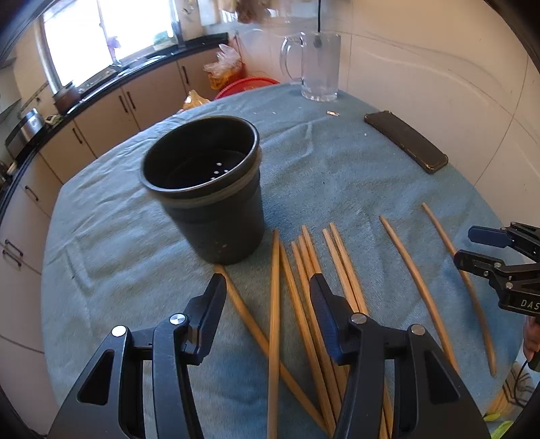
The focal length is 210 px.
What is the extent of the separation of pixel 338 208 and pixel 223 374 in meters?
0.191

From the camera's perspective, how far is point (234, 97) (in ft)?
1.296

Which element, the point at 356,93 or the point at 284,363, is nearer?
the point at 284,363

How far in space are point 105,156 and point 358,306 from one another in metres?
0.504

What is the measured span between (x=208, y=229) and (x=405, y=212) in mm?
210

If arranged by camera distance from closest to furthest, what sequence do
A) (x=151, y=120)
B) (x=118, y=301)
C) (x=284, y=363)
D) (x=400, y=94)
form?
(x=284, y=363) < (x=118, y=301) < (x=400, y=94) < (x=151, y=120)

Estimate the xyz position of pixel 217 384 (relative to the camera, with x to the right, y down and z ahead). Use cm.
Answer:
(-4.0, 12.5, 12.4)

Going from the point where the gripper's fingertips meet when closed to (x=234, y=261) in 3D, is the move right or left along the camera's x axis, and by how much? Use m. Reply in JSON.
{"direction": "left", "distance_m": 0.030}

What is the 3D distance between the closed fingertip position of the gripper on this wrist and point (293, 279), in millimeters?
46

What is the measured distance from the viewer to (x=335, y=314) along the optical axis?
79mm

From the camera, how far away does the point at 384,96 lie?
404 millimetres

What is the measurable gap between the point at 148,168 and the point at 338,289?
17.4 centimetres

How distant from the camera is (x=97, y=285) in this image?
0.559 feet

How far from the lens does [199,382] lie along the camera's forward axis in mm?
124

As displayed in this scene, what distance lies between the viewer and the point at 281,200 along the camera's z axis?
22.1 centimetres

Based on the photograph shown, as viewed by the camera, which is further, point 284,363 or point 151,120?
point 151,120

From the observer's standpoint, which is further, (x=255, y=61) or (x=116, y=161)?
(x=255, y=61)

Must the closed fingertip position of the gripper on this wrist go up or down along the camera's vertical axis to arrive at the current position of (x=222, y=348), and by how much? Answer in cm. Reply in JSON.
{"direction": "down", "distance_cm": 6.4}

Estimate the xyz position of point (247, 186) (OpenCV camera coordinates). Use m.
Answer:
(-0.013, -0.024, 0.128)

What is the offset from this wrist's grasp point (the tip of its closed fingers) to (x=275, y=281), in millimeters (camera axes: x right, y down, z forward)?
(6, 12, 38)

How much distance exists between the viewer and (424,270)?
6.36 inches

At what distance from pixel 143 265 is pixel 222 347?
11.6 cm

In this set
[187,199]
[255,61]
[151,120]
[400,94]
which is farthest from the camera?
[151,120]

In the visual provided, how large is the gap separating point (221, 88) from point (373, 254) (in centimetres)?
116.8

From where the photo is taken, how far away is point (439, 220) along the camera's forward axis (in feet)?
0.627

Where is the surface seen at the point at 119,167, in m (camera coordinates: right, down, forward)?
(-0.266, -0.103, 0.291)

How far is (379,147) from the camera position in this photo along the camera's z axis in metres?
0.270
